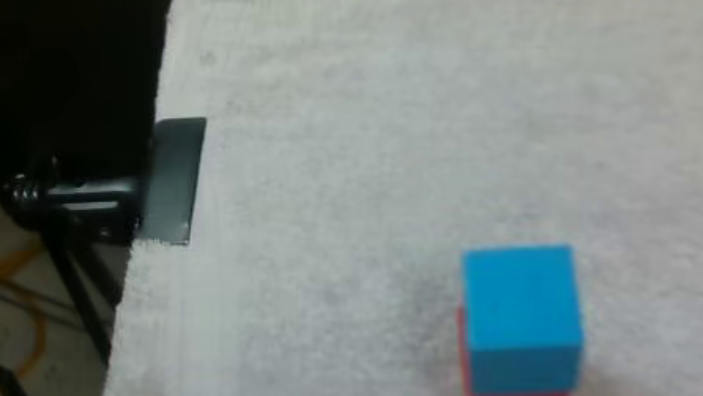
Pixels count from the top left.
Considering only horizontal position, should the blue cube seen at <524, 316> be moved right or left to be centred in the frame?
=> left
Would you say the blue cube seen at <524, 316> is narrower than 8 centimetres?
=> Yes.
